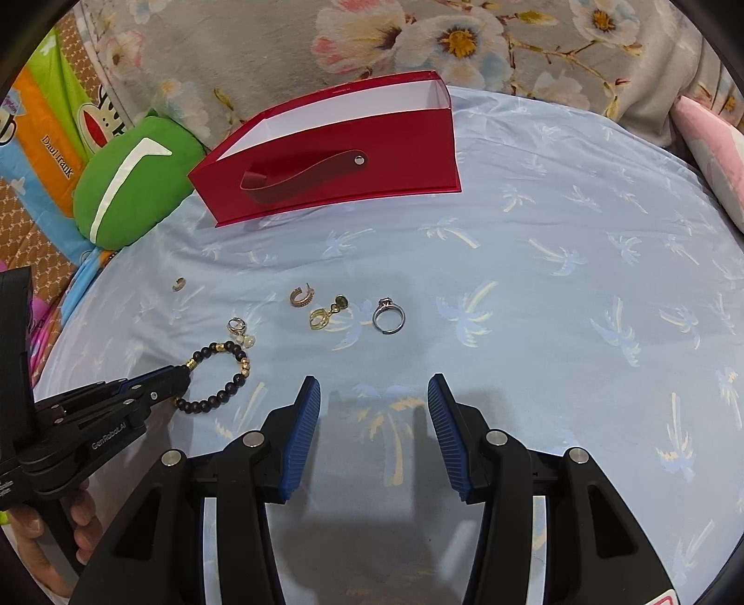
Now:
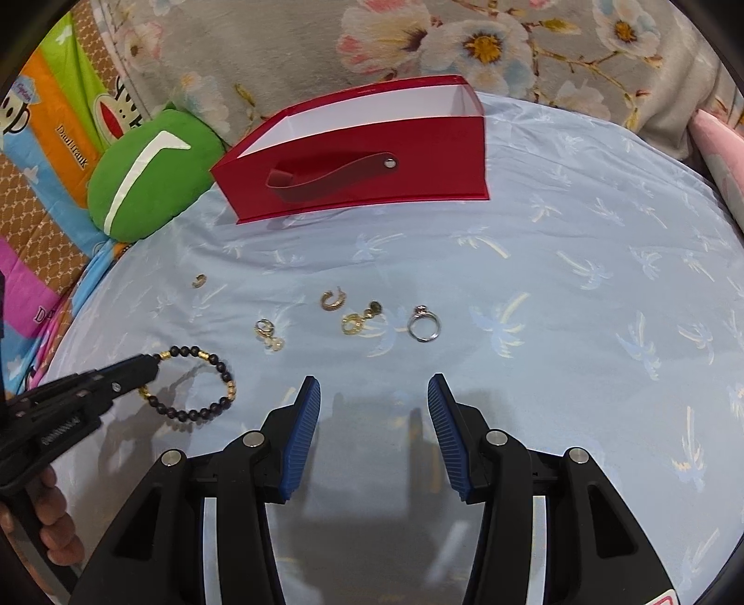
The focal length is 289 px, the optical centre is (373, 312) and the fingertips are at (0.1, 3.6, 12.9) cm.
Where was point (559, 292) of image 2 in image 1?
[529, 280]
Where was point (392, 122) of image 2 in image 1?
[362, 119]
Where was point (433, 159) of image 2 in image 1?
[402, 154]
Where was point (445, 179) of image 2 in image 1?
[415, 173]
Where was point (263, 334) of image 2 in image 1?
[236, 333]
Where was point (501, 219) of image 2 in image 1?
[472, 211]
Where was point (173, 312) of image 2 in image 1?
[155, 316]
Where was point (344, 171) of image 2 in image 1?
[315, 170]
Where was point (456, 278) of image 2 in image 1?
[422, 269]
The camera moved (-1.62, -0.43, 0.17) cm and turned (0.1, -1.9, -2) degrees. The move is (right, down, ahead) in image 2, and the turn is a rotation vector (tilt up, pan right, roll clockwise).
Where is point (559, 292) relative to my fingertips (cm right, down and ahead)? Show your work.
In image 1: (529, 280)
Lens distortion: too large to triangulate
Estimated depth ≈ 17.6 cm
Right of the camera ≈ 13.3 cm
Down from the camera ≈ -1.4 cm
From the fingertips = (right, down, depth) − fingertips = (13.3, -1.4, 17.6) − (0.1, 3.6, 12.9) = (13.2, -5.0, 4.7) cm
Between the fingers? no
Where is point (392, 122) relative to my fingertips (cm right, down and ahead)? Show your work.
In image 1: (362, 119)
Lens distortion: too large to triangulate
Estimated depth ≈ 22.0 cm
Right of the camera ≈ 1.7 cm
Down from the camera ≈ -17.3 cm
From the fingertips = (right, down, depth) − fingertips = (1.7, -17.3, 22.0) − (0.1, 3.6, 12.9) = (1.6, -20.9, 9.1) cm
Between the fingers? no
